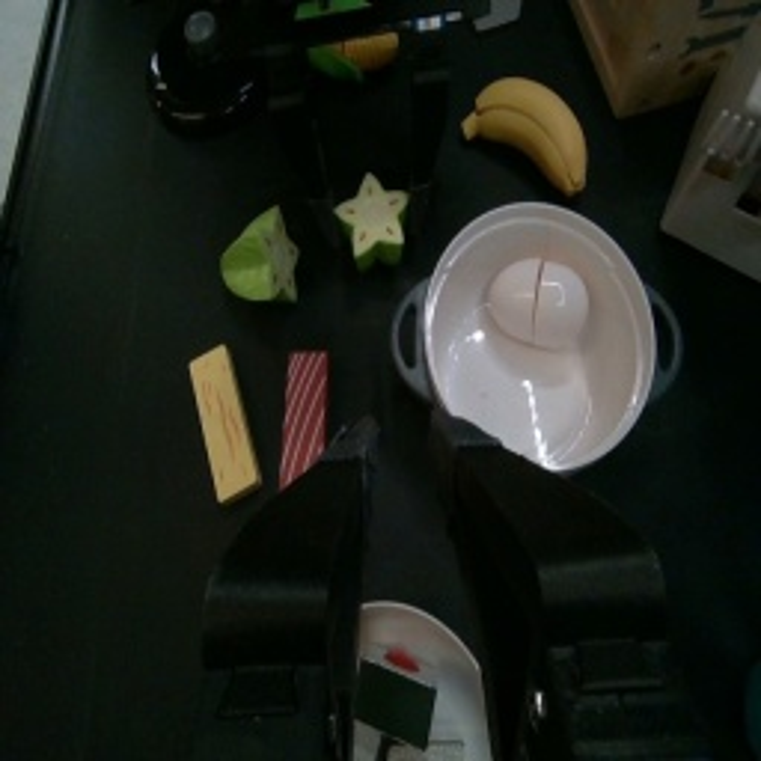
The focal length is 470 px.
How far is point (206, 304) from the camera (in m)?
0.315
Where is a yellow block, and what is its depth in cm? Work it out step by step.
Position in the image: (230, 453)
Edge pixels: (203, 429), (244, 419)
Size in pixels = √((244 - 203)² + (429 - 419)²) = 42 px
Actual size ≈ 2.5 cm
Depth = focal length · actual size / size in pixels = 470 · 2.5 / 42 = 28.0 cm
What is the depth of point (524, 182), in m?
0.321
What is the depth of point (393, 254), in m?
0.292
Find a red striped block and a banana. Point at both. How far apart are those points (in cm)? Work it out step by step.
Red striped block: pixel (307, 370), depth ≈ 28.1 cm
Banana: pixel (530, 117), depth ≈ 30.6 cm
Gap across the image ≈ 19.0 cm
Depth gap = 30.6 - 28.1 = 2.5 cm
Straight-line distance = √(gap across the image² + depth gap²) = √(19.0² + 2.5²) = 19.2 cm
